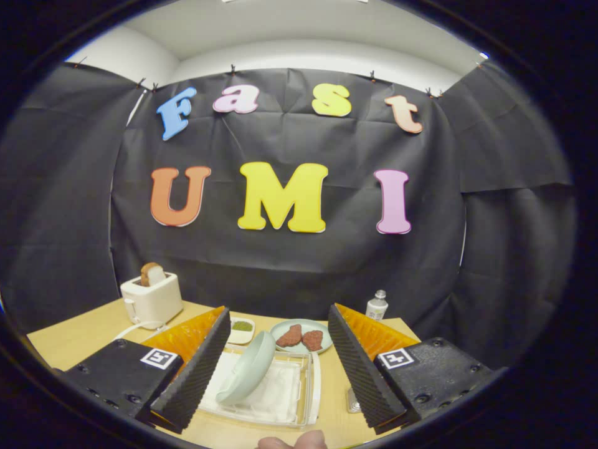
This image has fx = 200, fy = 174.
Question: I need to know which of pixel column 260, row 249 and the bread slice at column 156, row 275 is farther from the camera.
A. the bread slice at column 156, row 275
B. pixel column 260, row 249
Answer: B

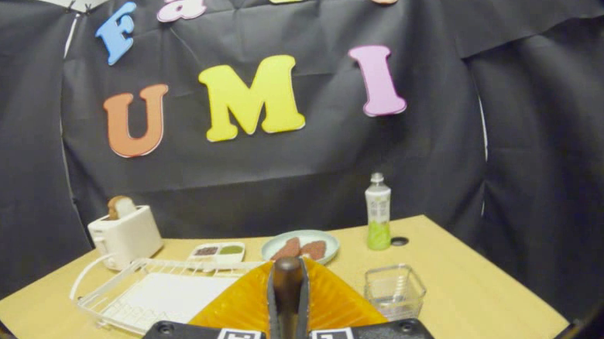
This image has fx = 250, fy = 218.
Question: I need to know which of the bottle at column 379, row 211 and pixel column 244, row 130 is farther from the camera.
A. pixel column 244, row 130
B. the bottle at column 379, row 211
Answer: A

